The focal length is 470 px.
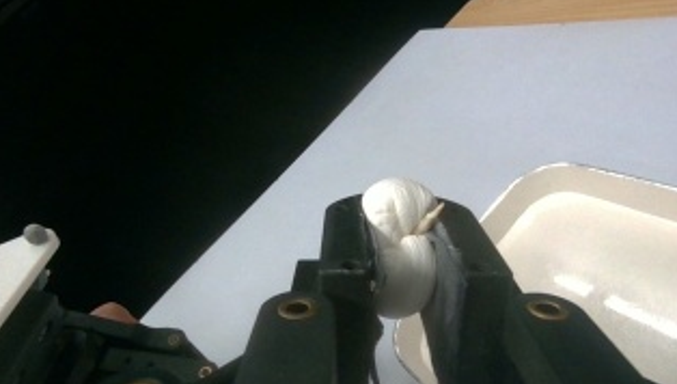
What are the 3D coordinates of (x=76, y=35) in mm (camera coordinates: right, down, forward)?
(-487, -290, 890)

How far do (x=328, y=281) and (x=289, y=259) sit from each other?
33.8cm

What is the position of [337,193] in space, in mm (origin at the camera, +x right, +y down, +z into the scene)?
(-1, 1, 435)

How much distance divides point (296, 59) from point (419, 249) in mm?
969

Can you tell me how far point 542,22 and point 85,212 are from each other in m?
0.889

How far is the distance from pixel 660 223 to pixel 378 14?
0.936 meters

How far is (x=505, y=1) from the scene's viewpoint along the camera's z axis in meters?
0.529

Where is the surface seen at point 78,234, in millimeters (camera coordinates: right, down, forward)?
(-528, 86, 958)

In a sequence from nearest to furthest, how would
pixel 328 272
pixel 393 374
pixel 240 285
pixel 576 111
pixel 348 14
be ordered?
pixel 328 272, pixel 393 374, pixel 576 111, pixel 240 285, pixel 348 14

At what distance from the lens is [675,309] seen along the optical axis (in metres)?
0.198

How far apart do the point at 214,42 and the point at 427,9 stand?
49.8 cm

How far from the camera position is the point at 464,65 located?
17.80 inches

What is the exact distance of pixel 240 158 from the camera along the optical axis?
3.354ft

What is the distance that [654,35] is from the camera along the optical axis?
1.055ft

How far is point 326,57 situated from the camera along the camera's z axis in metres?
1.039

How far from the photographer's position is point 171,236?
101.6cm

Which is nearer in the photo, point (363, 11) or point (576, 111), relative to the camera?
point (576, 111)

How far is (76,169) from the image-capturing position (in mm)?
929

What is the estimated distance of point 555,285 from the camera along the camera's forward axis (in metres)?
0.241

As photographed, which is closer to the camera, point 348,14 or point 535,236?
point 535,236

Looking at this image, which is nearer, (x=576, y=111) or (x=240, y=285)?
(x=576, y=111)

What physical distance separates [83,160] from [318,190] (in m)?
0.673

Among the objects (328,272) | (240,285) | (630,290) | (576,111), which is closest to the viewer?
(328,272)
